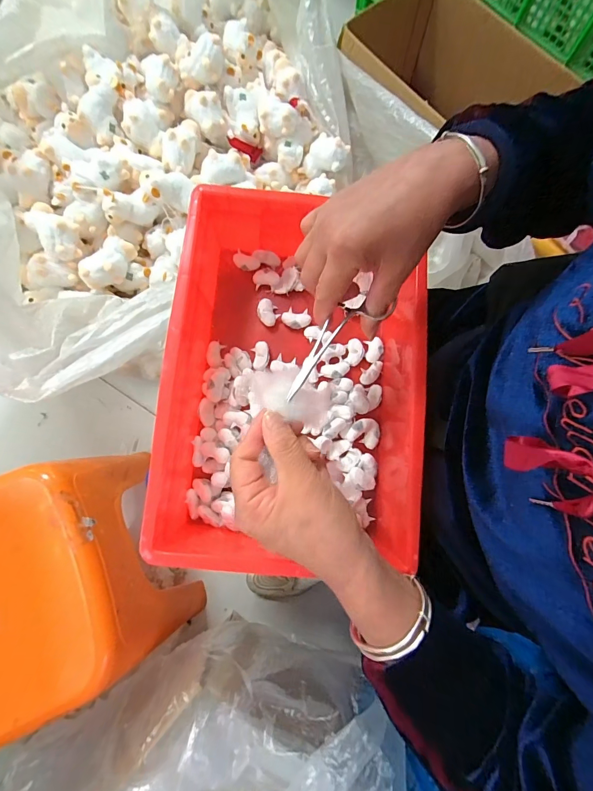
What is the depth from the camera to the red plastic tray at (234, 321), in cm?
38.3
